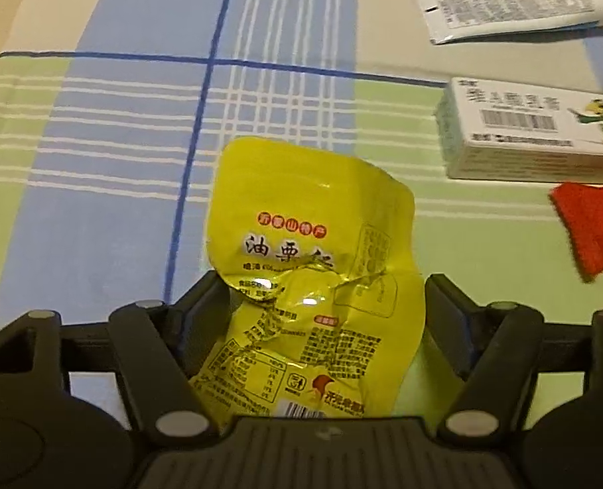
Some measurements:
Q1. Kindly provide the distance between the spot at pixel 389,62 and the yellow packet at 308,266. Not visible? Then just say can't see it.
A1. Approximately 14.2 cm

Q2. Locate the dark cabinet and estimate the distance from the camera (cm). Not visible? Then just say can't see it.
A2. can't see it

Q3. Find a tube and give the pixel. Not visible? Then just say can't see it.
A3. 513,11

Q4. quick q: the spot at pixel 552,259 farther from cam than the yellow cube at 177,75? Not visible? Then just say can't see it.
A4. can't see it

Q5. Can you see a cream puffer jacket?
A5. Nope

